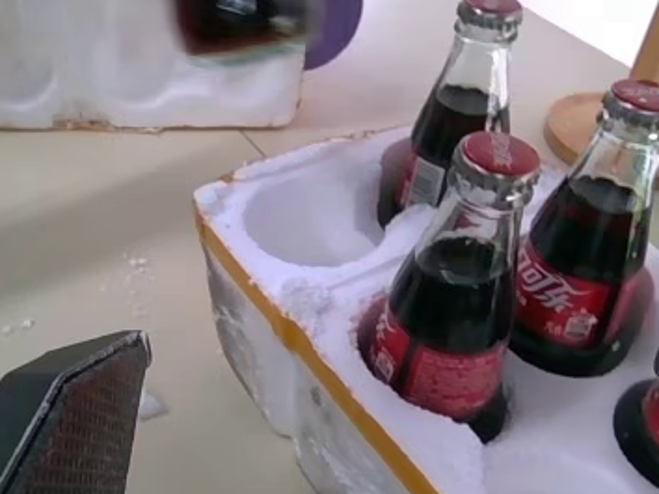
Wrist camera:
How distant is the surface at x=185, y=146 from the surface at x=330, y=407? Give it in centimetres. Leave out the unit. 31.9
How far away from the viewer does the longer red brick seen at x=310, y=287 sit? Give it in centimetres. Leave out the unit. Not in view.
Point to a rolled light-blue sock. Not in frame.
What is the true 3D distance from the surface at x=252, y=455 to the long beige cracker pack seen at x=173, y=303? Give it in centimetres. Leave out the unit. Long beige cracker pack not found.
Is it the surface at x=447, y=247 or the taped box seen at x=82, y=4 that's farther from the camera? taped box seen at x=82, y=4
